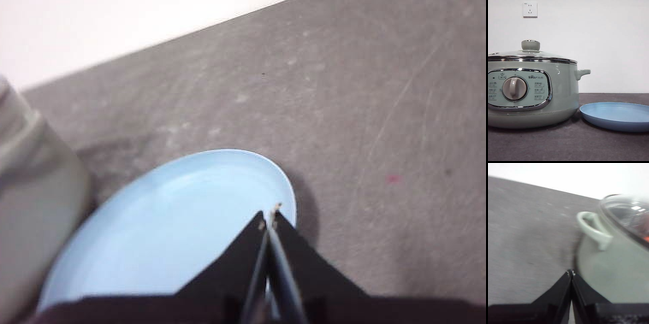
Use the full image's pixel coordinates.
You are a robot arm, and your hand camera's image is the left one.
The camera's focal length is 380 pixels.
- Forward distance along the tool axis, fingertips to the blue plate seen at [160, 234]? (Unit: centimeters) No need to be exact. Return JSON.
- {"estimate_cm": 16}
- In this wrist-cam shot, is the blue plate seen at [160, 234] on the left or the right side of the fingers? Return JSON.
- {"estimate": "left"}
